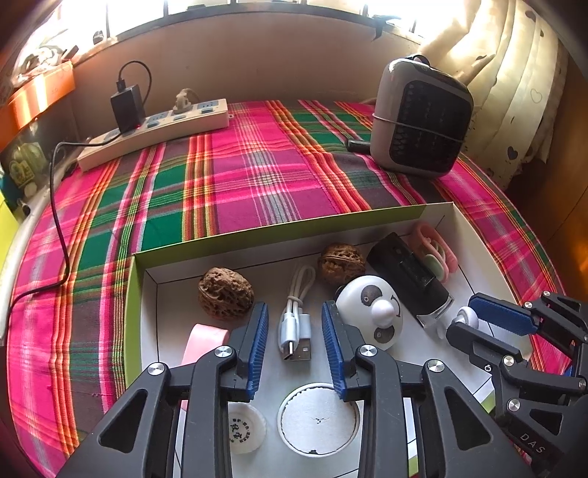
Query: how far away is the pink-and-green clip seen at (437,246) from the small white printed cap seen at (243,428)
a) 0.176 m
b) 0.084 m
c) 0.367 m
Result: a
Query: how far away is the white egg-shaped panda toy seen at (371,313) from the white round disc seen at (318,419)
a) 0.061 m
b) 0.032 m
Result: a
Query: how far away is the brown wrinkled walnut seen at (225,296) from the spot at pixel (444,332)
a) 0.293 m
b) 0.072 m
c) 0.145 m
Result: c
Query: how far away is the spot at pixel (220,283) from the spot at pixel (444,343)
a) 0.148 m
b) 0.268 m
c) 0.485 m
Result: a
Query: how far away is the spot at pixel (312,335) from the spot at pixel (297,245)
a) 0.039 m
b) 0.079 m
c) 0.028 m
d) 0.056 m
Result: d
Query: how far away is the spot at pixel (257,264) from the spot at pixel (309,101)
a) 0.183 m
b) 1.549 m
c) 0.761 m
d) 0.373 m
Result: d
Query: What distance separates the pink-and-green clip seen at (437,246) from the camera?
a) 0.152 m
b) 0.671 m
c) 0.320 m
Result: a
